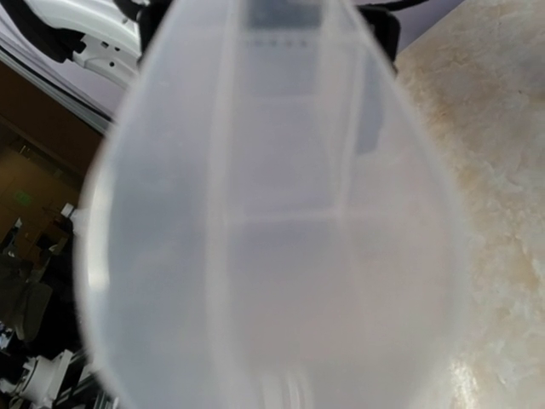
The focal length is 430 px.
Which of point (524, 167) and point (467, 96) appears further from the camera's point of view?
point (467, 96)

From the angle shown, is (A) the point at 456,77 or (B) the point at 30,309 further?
(B) the point at 30,309

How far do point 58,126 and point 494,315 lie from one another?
1482mm

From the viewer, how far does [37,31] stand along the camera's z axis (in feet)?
1.26

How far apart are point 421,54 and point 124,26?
0.42m

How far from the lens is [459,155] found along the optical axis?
0.40m

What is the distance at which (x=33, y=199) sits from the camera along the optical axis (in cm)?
419.4

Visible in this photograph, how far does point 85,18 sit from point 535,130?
397mm

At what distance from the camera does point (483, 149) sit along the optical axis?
38.0cm

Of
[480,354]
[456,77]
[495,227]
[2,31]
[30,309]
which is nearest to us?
[480,354]

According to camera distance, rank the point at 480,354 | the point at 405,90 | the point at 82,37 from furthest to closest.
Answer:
the point at 405,90
the point at 82,37
the point at 480,354

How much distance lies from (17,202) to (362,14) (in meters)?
4.62

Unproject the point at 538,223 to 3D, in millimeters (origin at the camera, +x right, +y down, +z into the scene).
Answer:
(201, 14, 292)

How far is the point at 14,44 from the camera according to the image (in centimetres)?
68.0

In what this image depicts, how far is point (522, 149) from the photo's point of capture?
1.121 ft

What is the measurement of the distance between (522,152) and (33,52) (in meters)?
0.76

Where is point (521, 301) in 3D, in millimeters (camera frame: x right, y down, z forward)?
(174, 66, 270)

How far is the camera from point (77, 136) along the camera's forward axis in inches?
56.56

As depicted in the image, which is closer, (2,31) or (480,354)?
(480,354)

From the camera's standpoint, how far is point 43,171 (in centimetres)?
423.0

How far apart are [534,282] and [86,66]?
0.48 metres

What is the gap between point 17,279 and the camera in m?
2.49

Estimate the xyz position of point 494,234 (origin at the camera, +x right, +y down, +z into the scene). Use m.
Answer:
(0.179, 0.024, 0.320)
